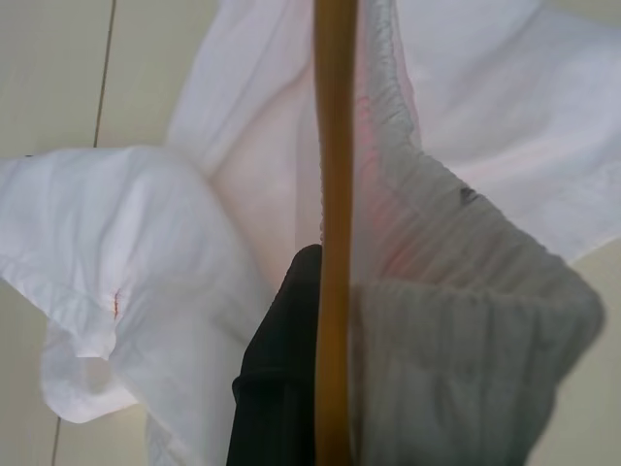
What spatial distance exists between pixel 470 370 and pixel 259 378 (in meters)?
0.05

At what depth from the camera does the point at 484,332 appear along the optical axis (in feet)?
0.30

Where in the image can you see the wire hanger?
(335, 243)

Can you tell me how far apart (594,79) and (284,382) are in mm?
181

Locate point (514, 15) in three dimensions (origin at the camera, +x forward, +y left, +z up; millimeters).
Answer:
(170, -92, 99)

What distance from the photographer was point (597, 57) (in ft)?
0.52

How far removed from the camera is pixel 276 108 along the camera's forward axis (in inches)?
7.51

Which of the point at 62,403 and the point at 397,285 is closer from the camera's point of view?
the point at 397,285

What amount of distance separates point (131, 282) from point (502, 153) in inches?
6.94

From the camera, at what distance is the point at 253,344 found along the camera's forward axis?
70 millimetres

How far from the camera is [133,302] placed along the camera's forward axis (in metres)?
0.18

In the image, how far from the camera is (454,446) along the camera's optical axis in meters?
0.06

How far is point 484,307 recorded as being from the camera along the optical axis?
9.4cm

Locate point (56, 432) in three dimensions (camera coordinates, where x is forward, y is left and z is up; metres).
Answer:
(0.237, 0.157, -0.123)

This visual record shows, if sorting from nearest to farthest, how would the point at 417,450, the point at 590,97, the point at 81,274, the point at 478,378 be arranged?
the point at 417,450 < the point at 478,378 < the point at 590,97 < the point at 81,274

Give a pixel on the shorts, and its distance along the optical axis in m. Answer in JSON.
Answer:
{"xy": [456, 321], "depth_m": 0.091}

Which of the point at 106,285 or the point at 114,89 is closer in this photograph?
the point at 106,285

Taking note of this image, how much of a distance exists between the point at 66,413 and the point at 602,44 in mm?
334

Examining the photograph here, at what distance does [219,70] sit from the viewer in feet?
0.72
